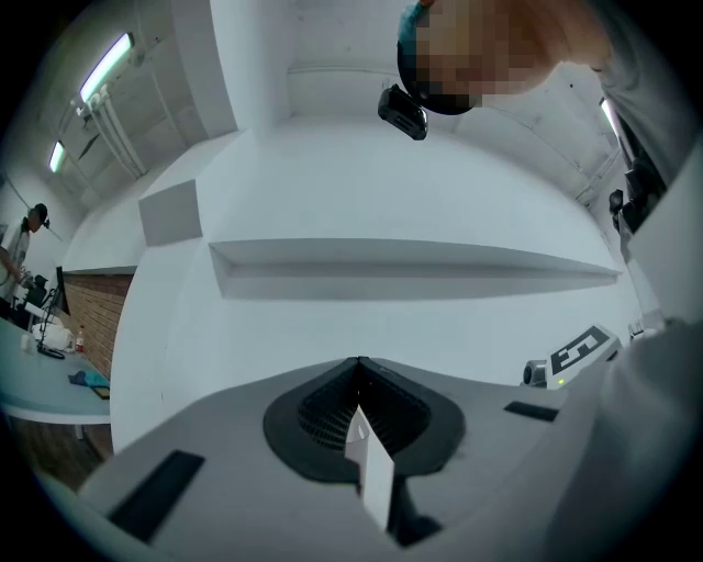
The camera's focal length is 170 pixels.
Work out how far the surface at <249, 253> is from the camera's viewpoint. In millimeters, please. 539 millimeters
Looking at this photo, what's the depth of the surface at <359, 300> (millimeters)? 580 millimeters
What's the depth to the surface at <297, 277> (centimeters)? 60.3 centimeters
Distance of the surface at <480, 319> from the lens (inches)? 22.2 inches
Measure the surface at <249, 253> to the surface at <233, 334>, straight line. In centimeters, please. 29.7 centimeters
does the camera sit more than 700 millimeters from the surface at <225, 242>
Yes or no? No
